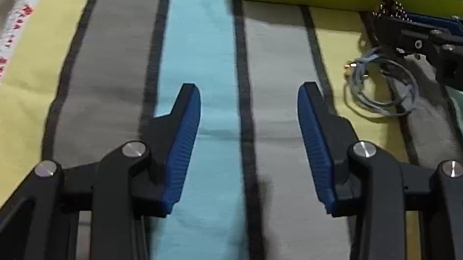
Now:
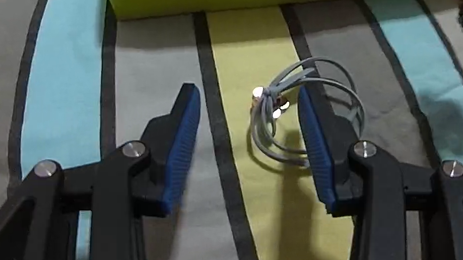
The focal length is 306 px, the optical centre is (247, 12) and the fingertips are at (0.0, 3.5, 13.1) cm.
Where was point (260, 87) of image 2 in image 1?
[353, 59]
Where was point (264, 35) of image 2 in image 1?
[352, 29]
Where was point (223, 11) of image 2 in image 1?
[320, 7]
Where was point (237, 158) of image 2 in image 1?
[337, 103]
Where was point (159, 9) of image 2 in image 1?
out of view
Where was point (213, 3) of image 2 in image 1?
[316, 0]
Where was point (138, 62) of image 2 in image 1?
[263, 31]
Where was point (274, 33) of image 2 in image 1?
[356, 29]
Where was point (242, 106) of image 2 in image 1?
[338, 72]
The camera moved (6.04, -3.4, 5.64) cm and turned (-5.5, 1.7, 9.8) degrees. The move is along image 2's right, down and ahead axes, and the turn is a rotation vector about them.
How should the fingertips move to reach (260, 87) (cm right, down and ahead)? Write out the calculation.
Match in image 1: (353, 59)
Lens distortion: too large to triangulate
Depth by eye ≈ 14.5 cm
Right of the camera = (x - centre x) · depth / focal length = (260 - 247) · 14.5 / 306 = 0.6 cm
Down from the camera = (y - centre y) · depth / focal length = (87 - 12) · 14.5 / 306 = 3.6 cm
Offset = (right, down, depth) - fingertips = (0.6, 3.6, 14.5) - (0.0, 3.5, 13.1) = (0.6, 0.1, 1.4) cm
Between the fingers? maybe
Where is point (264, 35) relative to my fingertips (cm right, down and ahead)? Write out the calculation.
Match in image 1: (352, 29)
Lens distortion: too large to triangulate
Depth by eye ≈ 16.7 cm
Right of the camera = (x - centre x) · depth / focal length = (264 - 247) · 16.7 / 306 = 0.9 cm
Down from the camera = (y - centre y) · depth / focal length = (35 - 12) · 16.7 / 306 = 1.3 cm
Offset = (right, down, depth) - fingertips = (0.9, 1.3, 16.7) - (0.0, 3.5, 13.1) = (0.9, -2.2, 3.6) cm
Between the fingers? no
